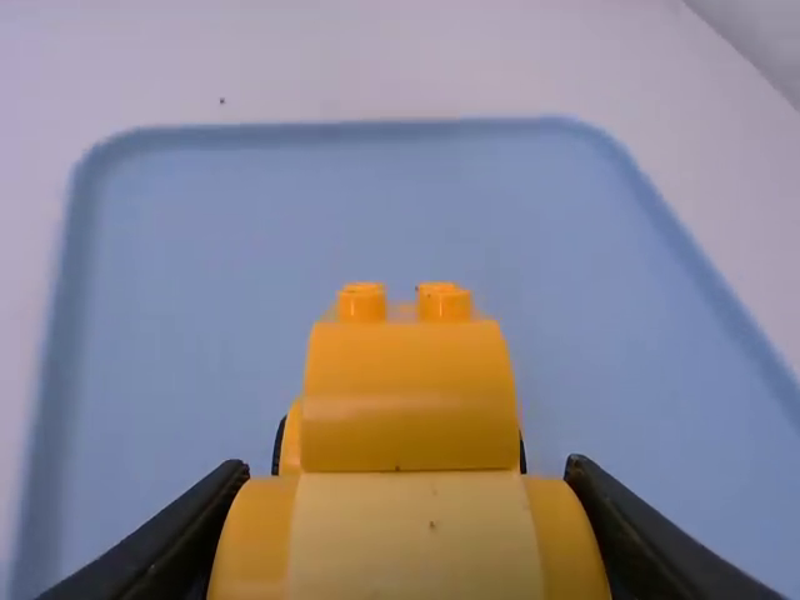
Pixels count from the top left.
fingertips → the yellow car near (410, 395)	1 inch
